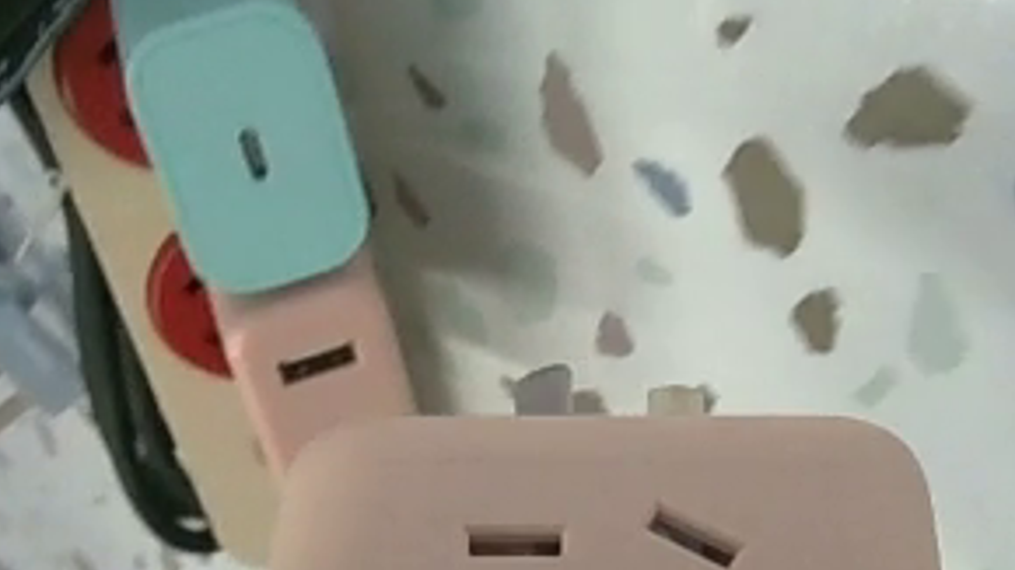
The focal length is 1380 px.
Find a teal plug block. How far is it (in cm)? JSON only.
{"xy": [239, 124], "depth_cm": 19.4}
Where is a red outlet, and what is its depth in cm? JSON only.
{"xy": [180, 316], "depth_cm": 25.2}
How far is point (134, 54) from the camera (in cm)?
18.6
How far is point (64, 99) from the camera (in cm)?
22.5
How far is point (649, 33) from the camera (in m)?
0.208
